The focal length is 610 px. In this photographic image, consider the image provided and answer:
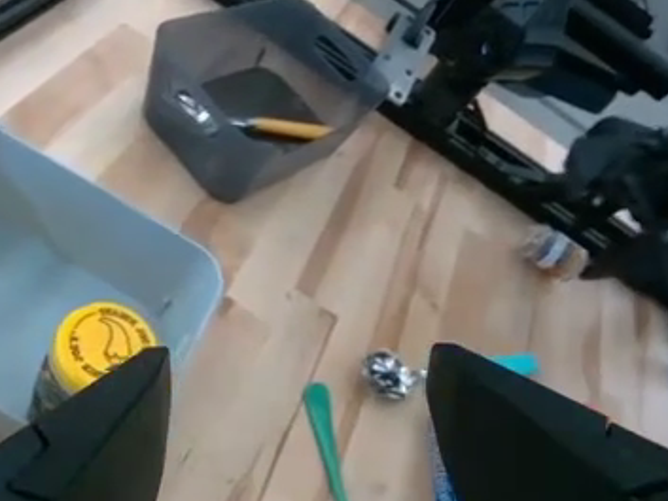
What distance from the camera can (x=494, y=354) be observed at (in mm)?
573

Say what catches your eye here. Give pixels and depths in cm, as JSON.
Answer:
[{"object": "yellow-capped jar", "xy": [97, 350], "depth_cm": 26.9}]

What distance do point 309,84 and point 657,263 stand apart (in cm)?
35.2

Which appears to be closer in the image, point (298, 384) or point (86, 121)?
point (298, 384)

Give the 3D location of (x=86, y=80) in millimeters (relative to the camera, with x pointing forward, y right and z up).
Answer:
(506, -214, 147)

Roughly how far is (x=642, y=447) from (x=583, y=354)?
606 millimetres

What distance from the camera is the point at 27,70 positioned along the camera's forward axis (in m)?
0.48

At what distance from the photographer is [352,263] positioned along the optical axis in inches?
21.47

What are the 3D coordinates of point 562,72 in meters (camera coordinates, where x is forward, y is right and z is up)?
(1.888, 0.652, 0.514)

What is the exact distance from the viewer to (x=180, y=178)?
499mm

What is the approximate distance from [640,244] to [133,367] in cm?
53.2

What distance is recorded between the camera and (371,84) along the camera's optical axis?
0.59m

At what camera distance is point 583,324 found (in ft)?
2.18

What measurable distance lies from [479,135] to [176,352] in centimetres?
50.4

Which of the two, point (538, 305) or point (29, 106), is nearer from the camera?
point (29, 106)

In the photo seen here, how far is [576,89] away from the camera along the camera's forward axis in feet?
6.28

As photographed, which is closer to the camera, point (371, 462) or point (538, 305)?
point (371, 462)

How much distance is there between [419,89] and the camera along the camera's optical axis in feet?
2.29
